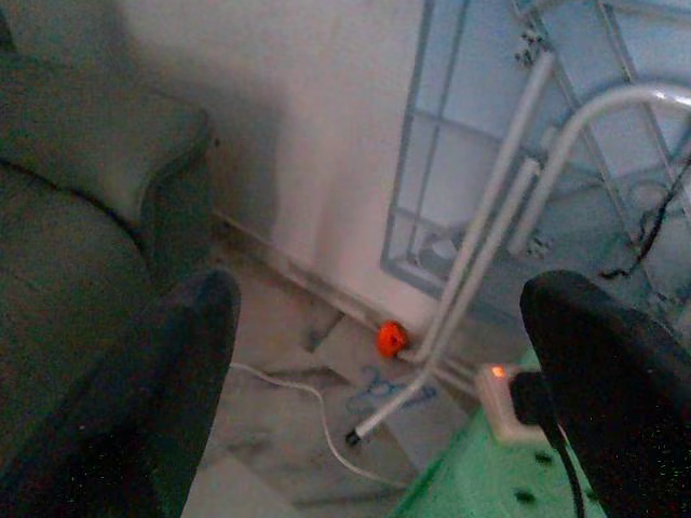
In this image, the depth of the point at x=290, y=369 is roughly 1060 millimeters.
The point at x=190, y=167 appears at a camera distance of 821 millimeters.
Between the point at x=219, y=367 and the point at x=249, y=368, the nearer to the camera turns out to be the point at x=219, y=367.
